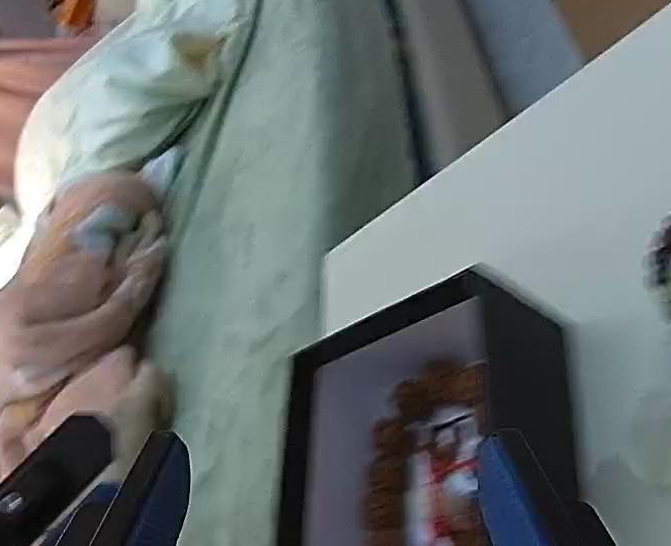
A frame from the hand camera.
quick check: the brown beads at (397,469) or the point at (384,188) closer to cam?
The brown beads at (397,469).
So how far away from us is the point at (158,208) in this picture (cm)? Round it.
71 cm.
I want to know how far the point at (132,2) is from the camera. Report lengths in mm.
1627 mm.
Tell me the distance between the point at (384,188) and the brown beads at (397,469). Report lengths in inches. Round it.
12 in.
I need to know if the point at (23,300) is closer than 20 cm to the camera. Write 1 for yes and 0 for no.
0
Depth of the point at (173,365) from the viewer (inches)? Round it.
21 in.
